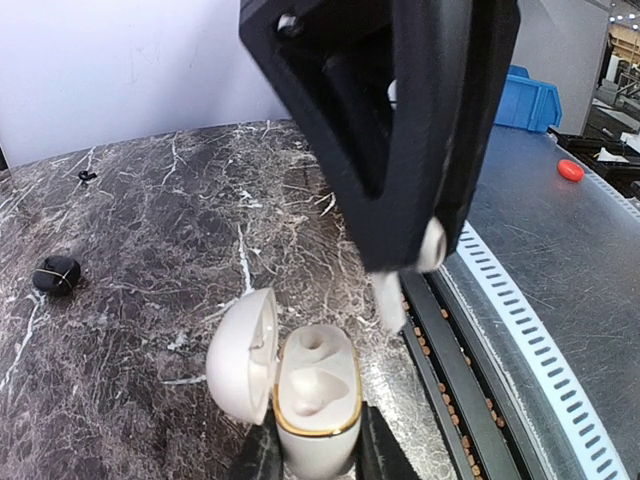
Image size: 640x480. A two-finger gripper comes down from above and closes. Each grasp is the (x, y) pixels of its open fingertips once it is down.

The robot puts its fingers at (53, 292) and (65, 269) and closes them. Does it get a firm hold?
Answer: No

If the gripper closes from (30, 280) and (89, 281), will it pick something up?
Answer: Yes

